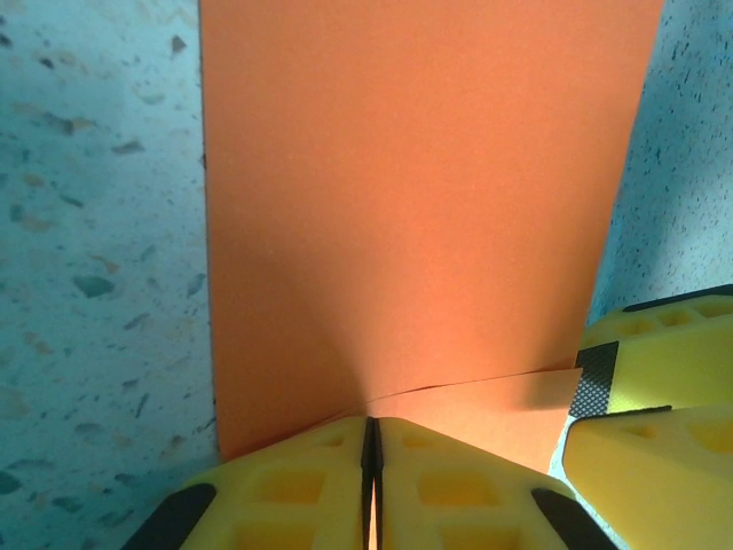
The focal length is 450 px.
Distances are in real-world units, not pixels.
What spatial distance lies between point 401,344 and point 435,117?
45 mm

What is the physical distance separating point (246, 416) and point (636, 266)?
15.6 cm

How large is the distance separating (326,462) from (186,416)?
0.075 ft

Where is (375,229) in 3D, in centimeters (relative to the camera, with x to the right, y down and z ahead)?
(0.2, -0.8, 8.0)

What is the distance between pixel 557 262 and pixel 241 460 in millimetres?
88

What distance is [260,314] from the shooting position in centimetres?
7.1

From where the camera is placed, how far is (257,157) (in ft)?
0.209

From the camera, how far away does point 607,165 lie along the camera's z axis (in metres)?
0.115

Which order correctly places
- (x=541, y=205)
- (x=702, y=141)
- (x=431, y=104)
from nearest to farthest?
(x=431, y=104), (x=541, y=205), (x=702, y=141)

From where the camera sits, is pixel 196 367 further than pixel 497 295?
No

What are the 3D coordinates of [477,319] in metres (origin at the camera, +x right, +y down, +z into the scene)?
(0.026, 0.010, 0.105)

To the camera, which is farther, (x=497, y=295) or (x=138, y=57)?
(x=497, y=295)

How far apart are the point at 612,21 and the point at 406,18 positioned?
0.060 metres

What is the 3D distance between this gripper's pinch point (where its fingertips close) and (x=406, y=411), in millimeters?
11

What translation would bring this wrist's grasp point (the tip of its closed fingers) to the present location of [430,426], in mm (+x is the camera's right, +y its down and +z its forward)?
(14, 2, 13)

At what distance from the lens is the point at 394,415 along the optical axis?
0.098 meters

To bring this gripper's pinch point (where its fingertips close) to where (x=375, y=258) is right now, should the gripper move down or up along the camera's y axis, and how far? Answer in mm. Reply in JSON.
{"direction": "up", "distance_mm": 37}

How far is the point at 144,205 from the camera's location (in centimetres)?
5.7

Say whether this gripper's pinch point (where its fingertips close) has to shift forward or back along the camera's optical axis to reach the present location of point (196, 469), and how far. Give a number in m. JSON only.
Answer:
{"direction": "back", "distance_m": 0.022}

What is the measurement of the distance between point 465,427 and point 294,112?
8.8 centimetres

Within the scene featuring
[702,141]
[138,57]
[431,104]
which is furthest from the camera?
[702,141]

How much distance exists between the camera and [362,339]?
8.6 centimetres

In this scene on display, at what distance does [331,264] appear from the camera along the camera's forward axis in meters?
0.076

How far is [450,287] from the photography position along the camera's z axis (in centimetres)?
9.7

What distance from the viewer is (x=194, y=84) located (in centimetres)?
5.7

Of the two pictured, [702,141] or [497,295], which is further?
[702,141]

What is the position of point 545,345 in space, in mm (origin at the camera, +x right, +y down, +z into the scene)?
(49, 20, 122)
